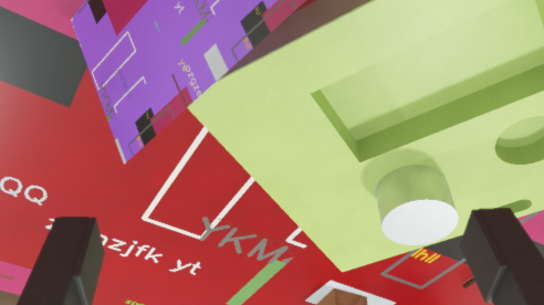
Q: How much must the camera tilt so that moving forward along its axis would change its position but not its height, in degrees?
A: 45
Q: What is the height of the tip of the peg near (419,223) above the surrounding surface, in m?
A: 0.022
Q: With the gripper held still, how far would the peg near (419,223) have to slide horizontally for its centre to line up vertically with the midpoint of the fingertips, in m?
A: 0.131
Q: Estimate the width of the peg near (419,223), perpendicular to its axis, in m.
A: 0.036
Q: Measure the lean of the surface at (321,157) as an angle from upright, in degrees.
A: 90
